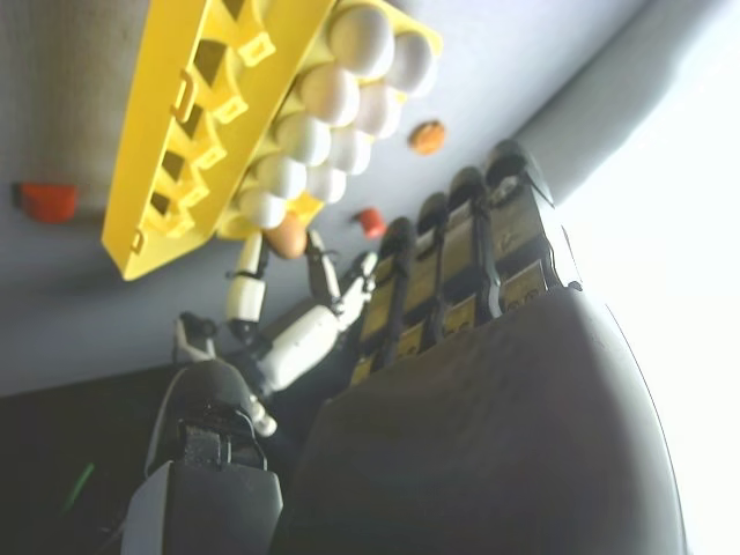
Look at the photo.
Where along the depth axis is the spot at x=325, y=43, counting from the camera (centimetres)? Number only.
22.8
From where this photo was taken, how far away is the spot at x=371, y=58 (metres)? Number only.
0.228
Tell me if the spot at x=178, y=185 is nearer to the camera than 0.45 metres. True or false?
true
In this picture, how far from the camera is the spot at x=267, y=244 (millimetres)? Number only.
376
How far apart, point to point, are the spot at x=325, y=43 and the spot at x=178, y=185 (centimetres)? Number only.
12.9
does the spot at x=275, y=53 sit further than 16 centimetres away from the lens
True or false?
true
